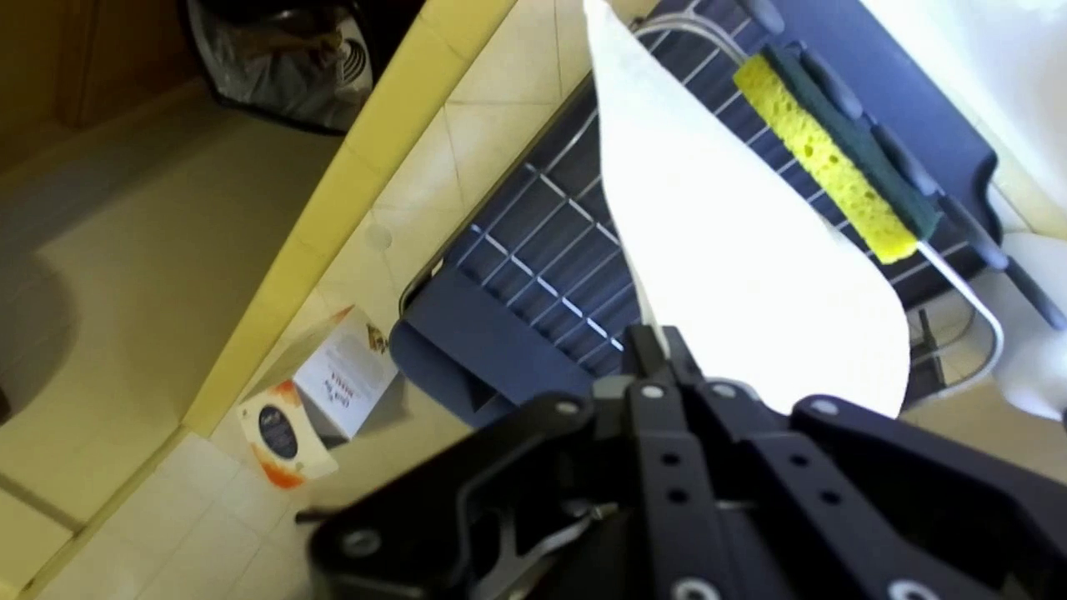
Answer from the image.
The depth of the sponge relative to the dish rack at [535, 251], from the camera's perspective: closer.
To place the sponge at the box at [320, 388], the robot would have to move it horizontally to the left in the image.
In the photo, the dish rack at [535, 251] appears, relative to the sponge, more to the left.
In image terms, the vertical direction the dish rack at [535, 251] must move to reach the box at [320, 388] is down.
